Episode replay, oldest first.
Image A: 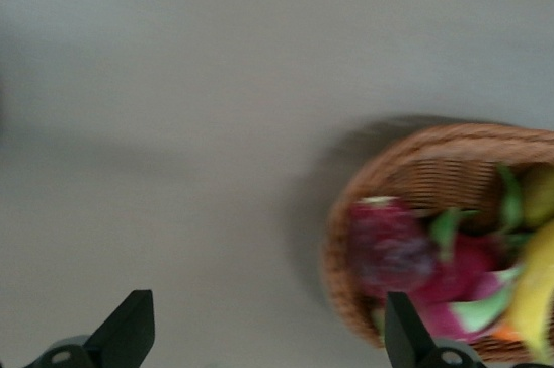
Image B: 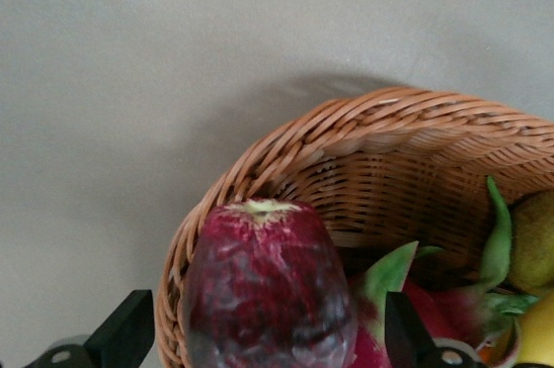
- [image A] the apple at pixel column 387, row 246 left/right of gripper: Right
